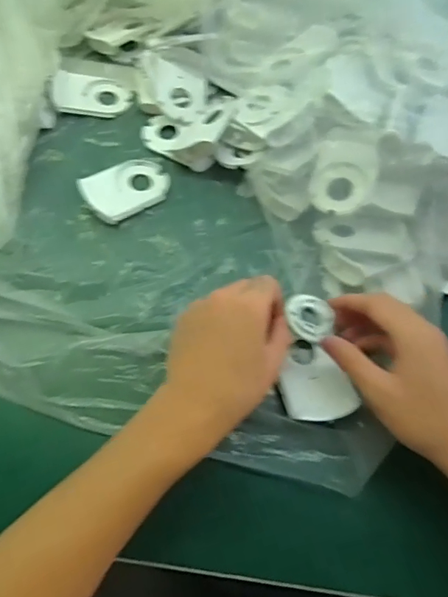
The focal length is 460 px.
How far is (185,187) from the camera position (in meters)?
0.460

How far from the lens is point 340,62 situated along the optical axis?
0.415m

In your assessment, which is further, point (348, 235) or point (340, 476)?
point (348, 235)

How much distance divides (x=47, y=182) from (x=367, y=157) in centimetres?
30.6

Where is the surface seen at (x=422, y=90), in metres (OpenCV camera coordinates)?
(0.180, -0.190, 0.404)

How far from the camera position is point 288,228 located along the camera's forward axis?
0.425 m

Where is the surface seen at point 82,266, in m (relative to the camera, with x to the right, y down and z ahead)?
(-0.128, -0.030, 0.409)

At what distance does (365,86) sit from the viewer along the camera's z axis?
408 millimetres

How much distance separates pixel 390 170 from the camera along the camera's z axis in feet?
1.315

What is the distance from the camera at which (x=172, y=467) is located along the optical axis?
1.006ft

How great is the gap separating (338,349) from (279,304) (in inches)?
2.16

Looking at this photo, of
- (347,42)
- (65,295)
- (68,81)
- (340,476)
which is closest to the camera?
(340,476)

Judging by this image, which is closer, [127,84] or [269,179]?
[269,179]

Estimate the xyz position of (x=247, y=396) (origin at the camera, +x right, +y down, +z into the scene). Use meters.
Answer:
(0.015, 0.065, 0.319)

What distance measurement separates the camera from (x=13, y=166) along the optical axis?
1.336 feet

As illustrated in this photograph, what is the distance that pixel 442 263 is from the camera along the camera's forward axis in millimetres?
424

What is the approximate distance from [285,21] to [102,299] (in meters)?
0.378

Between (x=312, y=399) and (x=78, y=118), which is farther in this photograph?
(x=78, y=118)

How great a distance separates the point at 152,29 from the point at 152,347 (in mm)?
390

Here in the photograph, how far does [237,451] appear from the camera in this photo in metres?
0.365

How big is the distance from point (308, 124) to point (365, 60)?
0.096 meters

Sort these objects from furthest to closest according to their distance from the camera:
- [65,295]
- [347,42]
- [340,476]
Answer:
[347,42] > [65,295] > [340,476]

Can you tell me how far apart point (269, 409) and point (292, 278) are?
0.115 metres
